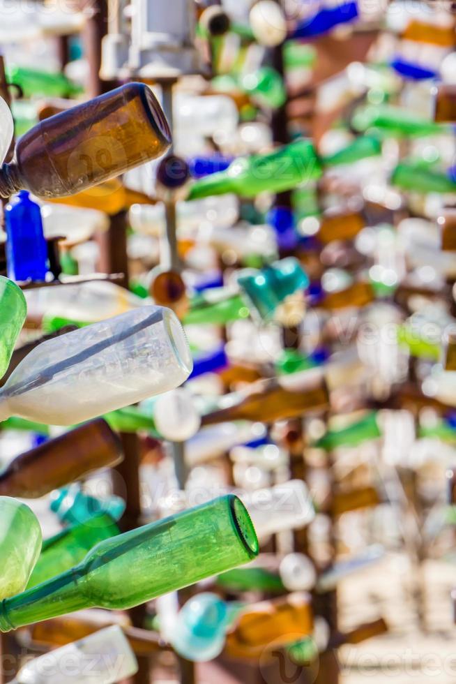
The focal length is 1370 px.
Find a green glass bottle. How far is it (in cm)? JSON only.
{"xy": [263, 173], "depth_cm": 240.1}
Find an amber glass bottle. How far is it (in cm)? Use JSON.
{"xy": [272, 400], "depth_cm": 237.9}
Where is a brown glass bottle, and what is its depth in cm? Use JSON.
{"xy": [85, 629], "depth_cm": 220.0}
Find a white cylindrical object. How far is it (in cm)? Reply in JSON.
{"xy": [279, 507], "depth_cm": 230.1}
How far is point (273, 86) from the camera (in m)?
2.987
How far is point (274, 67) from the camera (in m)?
3.027
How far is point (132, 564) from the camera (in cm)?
162.2
